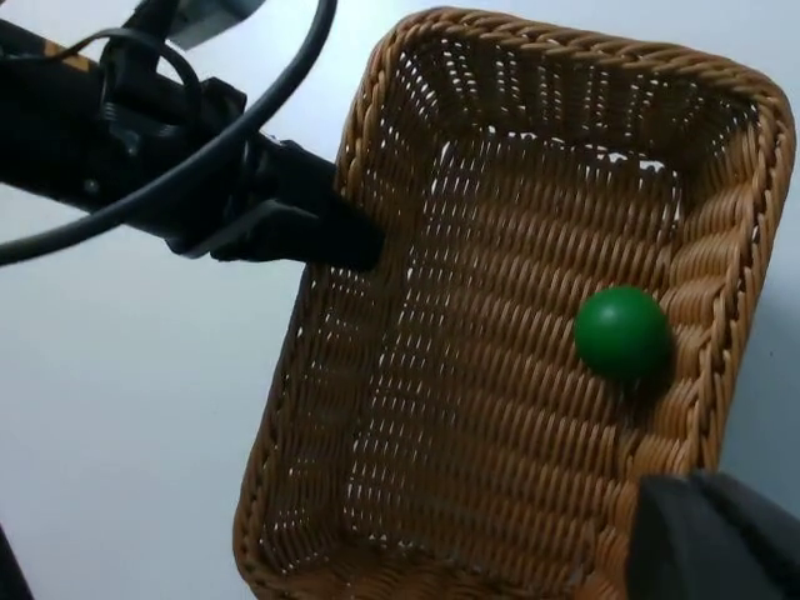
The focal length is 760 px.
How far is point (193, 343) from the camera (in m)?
0.520
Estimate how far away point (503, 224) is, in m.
0.438
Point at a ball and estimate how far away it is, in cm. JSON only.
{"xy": [621, 333], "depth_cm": 36.9}
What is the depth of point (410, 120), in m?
0.411
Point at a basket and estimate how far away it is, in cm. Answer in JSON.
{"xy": [501, 375], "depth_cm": 42.4}
